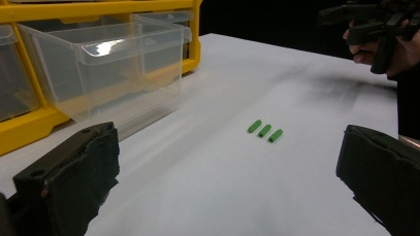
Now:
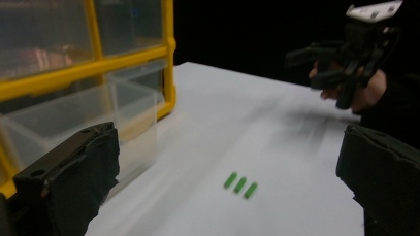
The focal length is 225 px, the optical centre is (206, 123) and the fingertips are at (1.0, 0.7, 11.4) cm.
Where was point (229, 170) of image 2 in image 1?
[253, 119]
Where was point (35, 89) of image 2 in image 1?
[66, 16]
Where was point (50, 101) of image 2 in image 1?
[79, 27]
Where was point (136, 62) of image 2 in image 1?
[163, 9]
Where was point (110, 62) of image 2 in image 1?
[138, 2]
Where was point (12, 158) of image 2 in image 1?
[44, 75]
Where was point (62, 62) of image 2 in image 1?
out of view
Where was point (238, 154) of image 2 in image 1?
[263, 106]
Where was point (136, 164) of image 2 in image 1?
[160, 109]
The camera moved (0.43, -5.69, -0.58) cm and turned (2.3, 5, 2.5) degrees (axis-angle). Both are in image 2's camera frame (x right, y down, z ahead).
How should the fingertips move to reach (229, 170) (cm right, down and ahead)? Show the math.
In image 1: (253, 119)
Lens distortion: small
With the camera's turn undone = (253, 119) rotated by (-2.3, -5, -2.5) degrees = (233, 126)
Disparity in y = 126 − 170 = -44 px
Pixels from centre = 126 − 123 = 3 px
Depth = (focal length × move down − pixels from centre × move ahead) / disparity = (225 × (-5.69) − 3 × (-0.58)) / (-44) = (-1280.25 − (-1.74)) / (-44) = -1278.51 / (-44) = 29.1 cm
Right of the camera = (x − centre x) × depth / focal length = (229 − 206) × 29.1 / 225 = 3.0 cm
Down from the camera = (y − centre y) × depth / focal length = (170 − 123) × 29.1 / 225 = 6.1 cm
Offset = (right, down, depth) − fingertips = (3.0, 6.1, 29.1) − (1.0, 0.7, 11.4) = (2.0, 5.4, 17.7) cm
Would the fingertips close on that exact spot? no
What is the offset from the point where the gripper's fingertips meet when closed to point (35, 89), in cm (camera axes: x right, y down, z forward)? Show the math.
In image 1: (66, 16)
Lens distortion: small
With the camera's turn undone = (66, 16) rotated by (-2.3, -5, -2.5) degrees = (35, 28)
Disparity in y = 28 − 89 = -61 px
Pixels from centre = 28 − 123 = -95 px
Depth = (focal length × move down − pixels from centre × move ahead) / disparity = (225 × (-5.69) − (-95) × (-0.58)) / (-61) = (-1280.25 − 55.1) / (-61) = -1335.35 / (-61) = 21.9 cm
Right of the camera ≈ -16.8 cm
Down from the camera ≈ -3.5 cm
Offset = (right, down, depth) − fingertips = (-16.8, -3.5, 21.9) − (1.0, 0.7, 11.4) = (-17.8, -4.2, 10.5) cm
Would the fingertips close on that exact spot? no
